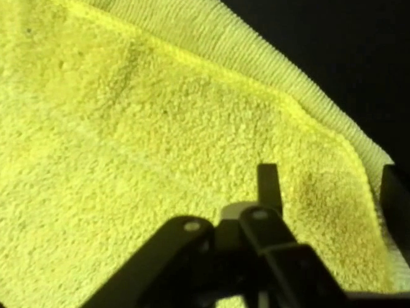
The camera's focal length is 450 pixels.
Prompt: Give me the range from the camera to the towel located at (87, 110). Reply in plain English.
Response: The camera depth at the towel located at (87, 110) is 0.211 m.

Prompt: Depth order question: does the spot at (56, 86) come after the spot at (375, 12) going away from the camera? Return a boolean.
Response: True

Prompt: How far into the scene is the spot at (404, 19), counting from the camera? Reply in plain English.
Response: From the lens, the spot at (404, 19) is about 0.176 m away.

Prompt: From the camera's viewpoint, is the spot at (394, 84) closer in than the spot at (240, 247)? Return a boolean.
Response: False

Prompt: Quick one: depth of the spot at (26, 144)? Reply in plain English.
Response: The spot at (26, 144) sits 0.223 m from the camera.

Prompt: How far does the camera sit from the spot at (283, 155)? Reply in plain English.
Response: The camera sees the spot at (283, 155) at a depth of 0.195 m.

